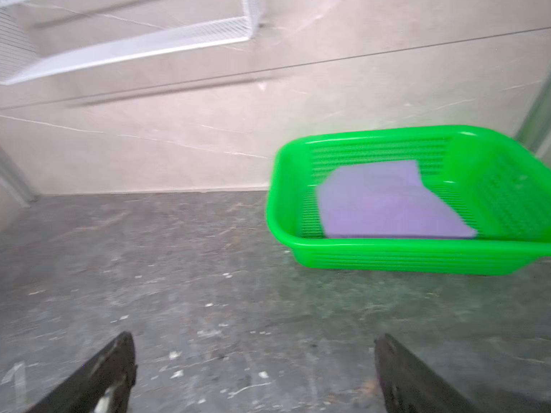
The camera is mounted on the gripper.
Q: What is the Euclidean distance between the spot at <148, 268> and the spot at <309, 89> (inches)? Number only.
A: 16.5
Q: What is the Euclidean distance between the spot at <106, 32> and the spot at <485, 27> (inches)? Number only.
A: 23.0
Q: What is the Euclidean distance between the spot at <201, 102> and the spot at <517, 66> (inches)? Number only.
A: 20.2
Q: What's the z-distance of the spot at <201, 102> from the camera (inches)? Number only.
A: 18.2
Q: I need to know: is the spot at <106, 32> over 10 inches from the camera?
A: Yes.
